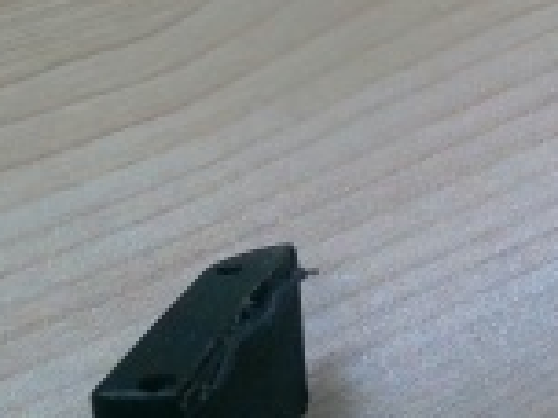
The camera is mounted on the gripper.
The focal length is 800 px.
In the comparison between the point at (167, 137) and the point at (394, 243), the closer to the camera is the point at (394, 243).
As the crow flies, the point at (167, 137) to the point at (141, 188) is 1.1 cm.
In camera coordinates, the point at (438, 236) has a depth of 11.9 cm.
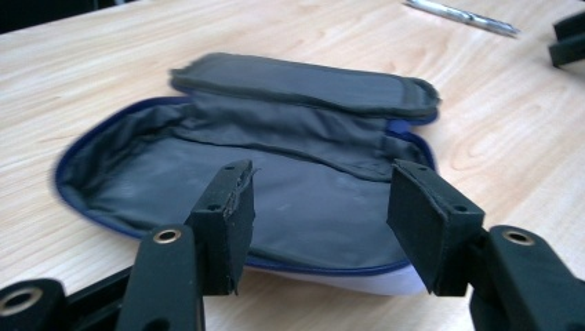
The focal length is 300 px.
In the comparison between the point at (327, 313) and the point at (186, 144), the closer to the camera is the point at (327, 313).
As the crow flies, the point at (77, 233) to the point at (231, 317) is 11.9 cm.
In camera coordinates, the point at (2, 219) has a depth of 20.4 cm.
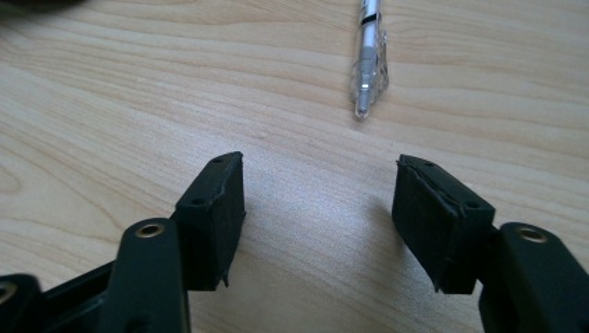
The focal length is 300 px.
In the comparison between the point at (86, 81) and the point at (300, 305), the closer to the camera is the point at (300, 305).
As the crow flies, the point at (117, 56) to the point at (20, 33) is 5.3 cm.
In camera coordinates, the point at (117, 56) has a depth of 14.5 cm.
